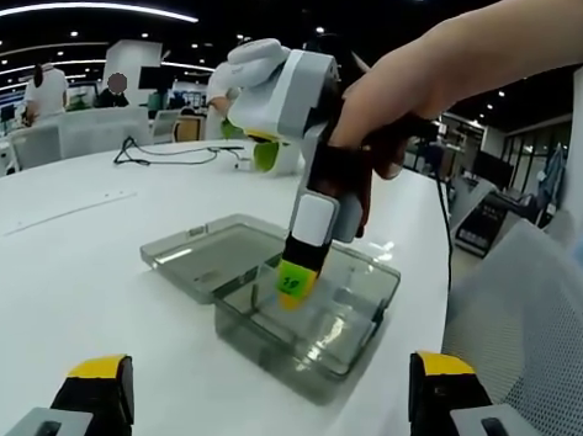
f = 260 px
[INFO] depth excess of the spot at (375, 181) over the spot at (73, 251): 736 mm
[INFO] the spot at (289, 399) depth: 155 mm
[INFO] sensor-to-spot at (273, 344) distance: 156 mm
